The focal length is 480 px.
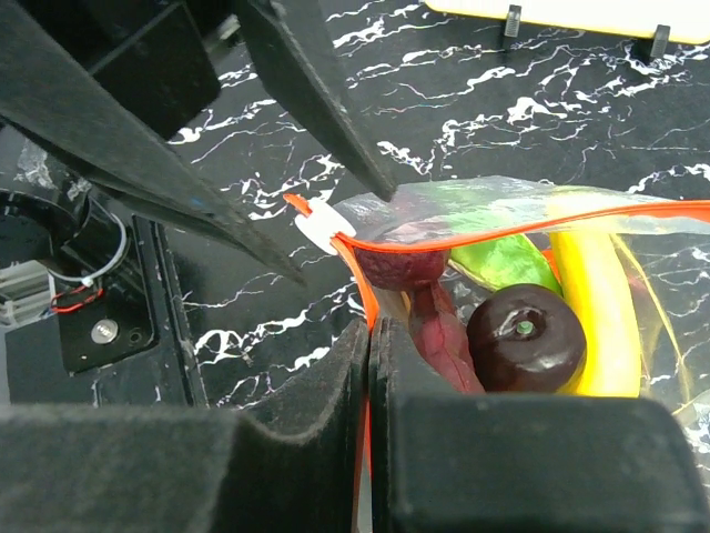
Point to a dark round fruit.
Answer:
(525, 335)

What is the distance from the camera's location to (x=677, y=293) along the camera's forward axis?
36.7cm

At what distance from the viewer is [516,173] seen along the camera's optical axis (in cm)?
42.6

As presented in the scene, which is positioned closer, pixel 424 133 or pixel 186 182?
pixel 186 182

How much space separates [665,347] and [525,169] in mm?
190

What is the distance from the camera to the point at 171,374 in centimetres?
37.5

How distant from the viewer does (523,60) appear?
0.484 m

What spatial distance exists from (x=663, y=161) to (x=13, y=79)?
477mm

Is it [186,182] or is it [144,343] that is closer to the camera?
[186,182]

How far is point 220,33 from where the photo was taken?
17.6 centimetres

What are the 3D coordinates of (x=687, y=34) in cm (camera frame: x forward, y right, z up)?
(44.4, 32.7, 22.8)

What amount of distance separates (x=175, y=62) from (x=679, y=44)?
1.764ft

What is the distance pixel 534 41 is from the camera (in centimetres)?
49.5

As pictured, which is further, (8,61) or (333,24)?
(333,24)

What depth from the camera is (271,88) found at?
189 millimetres

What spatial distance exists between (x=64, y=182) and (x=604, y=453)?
35.2 centimetres

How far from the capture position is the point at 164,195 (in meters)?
0.142

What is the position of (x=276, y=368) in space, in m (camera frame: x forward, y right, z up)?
(0.370, -0.058, -0.077)
